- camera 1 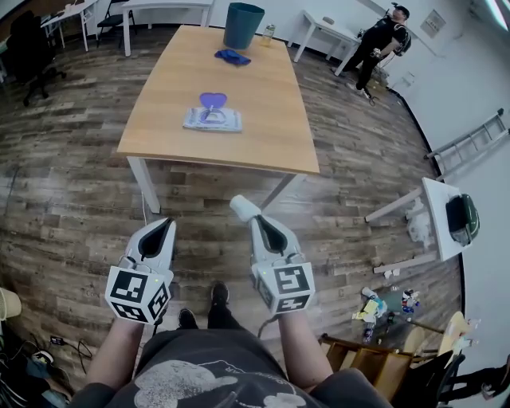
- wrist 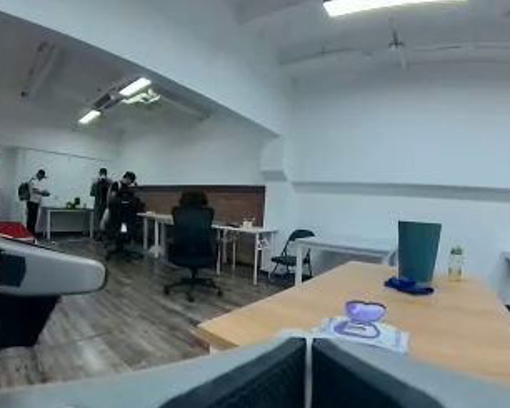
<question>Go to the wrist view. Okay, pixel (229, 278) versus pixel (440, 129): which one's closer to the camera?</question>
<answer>Pixel (440, 129)</answer>
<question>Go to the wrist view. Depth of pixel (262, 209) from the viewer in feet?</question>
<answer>About 12.9 ft</answer>
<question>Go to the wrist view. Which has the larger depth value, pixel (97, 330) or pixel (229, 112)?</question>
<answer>Pixel (229, 112)</answer>
